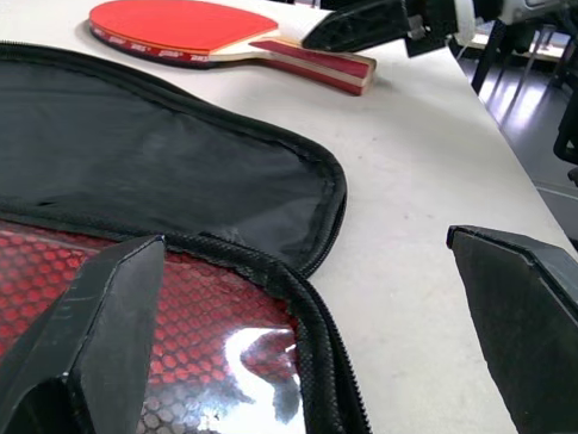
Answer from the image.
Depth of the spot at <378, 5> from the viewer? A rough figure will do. Estimated at 34 cm.
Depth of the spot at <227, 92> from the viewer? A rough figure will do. Estimated at 32 cm.
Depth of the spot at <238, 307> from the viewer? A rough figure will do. Estimated at 15 cm.
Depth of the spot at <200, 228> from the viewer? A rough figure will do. Estimated at 19 cm.
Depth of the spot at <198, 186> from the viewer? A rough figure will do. Estimated at 22 cm.
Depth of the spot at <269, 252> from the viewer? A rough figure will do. Estimated at 19 cm.
